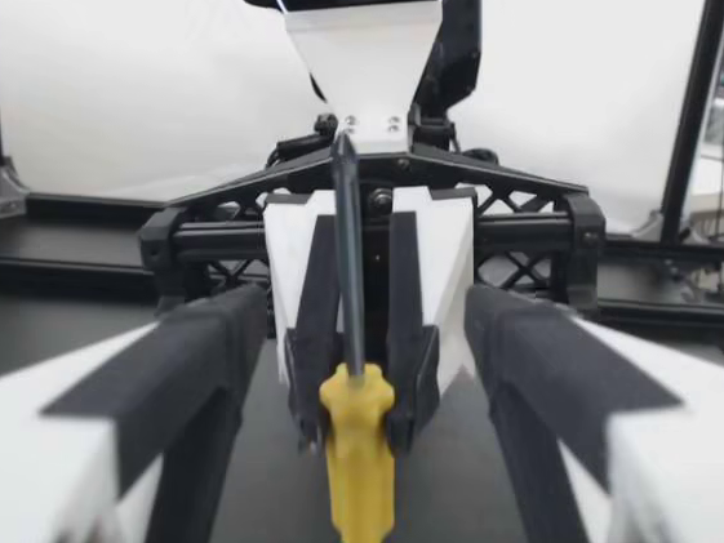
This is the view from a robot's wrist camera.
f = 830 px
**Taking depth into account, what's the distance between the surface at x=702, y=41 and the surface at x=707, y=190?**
257 mm

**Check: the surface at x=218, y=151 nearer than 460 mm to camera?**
no

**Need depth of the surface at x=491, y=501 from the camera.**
502 mm

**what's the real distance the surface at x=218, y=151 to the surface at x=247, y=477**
512 mm

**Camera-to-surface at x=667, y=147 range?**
866 mm

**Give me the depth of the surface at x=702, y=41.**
801 mm

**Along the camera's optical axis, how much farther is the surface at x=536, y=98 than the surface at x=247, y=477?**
363 mm

